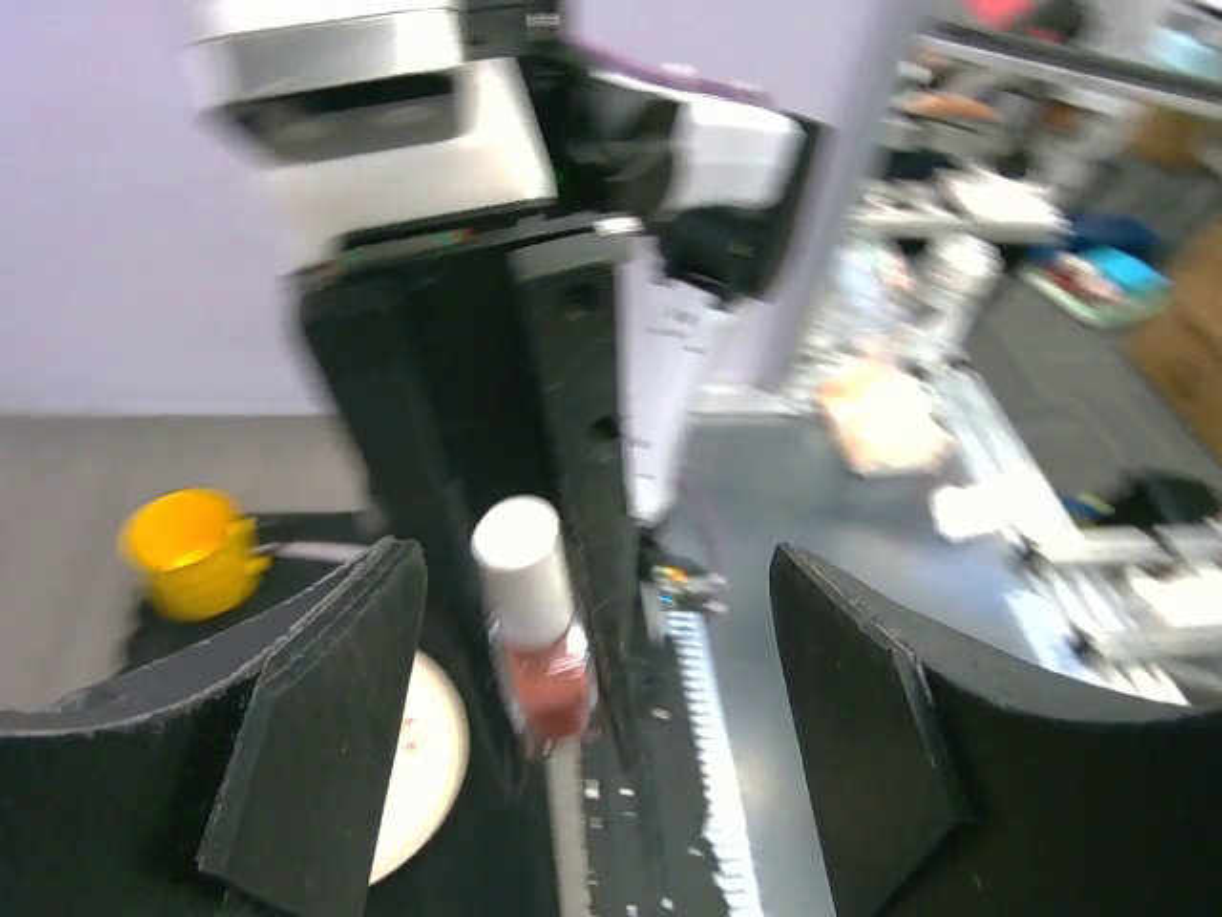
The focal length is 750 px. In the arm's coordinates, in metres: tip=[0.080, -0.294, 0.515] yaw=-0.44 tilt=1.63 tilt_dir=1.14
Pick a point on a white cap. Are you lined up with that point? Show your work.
White cap: at (516, 543)
Where the gripper would land if lowered vertically: (587, 626)
Gap right in the image: about -0.015 m
Gap up in the image: about -0.001 m
Image right, in the arm's axes = (cos(yaw), sin(yaw)) = (cos(-0.44), sin(-0.44)) = (0.905, -0.426)
Image up, in the arm's axes = (-sin(yaw), cos(yaw)) = (0.426, 0.905)
Move = gap right * image right + gap up * image up = -0.015 * (0.905, -0.426) + (-0.001) * (0.426, 0.905) = (-0.014, 0.005) m
New position = tip + move = (0.080, -0.294) + (-0.014, 0.005) = (0.066, -0.289) m
Length of the move = sqrt((-0.014)^2 + 0.005^2) = 0.015 m
Lined up (within 0.02 m)? 0.015 < 0.02, so yes
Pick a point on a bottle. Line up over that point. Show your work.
Bottle: at (541, 650)
Where the gripper would land if lowered vertically: (587, 626)
Gap right in the image: about -0.010 m
Gap up in the image: about -0.008 m
Image right, in the arm's axes = (cos(yaw), sin(yaw)) = (cos(-0.44), sin(-0.44)) = (0.905, -0.426)
Image up, in the arm's axes = (-sin(yaw), cos(yaw)) = (0.426, 0.905)
Move = gap right * image right + gap up * image up = -0.010 * (0.905, -0.426) + (-0.008) * (0.426, 0.905) = (-0.012, -0.003) m
New position = tip + move = (0.080, -0.294) + (-0.012, -0.003) = (0.068, -0.297) m
Length of the move = sqrt((-0.012)^2 + (-0.003)^2) = 0.012 m
Lined up already (within 0.02 m)? 0.012 < 0.02, so yes
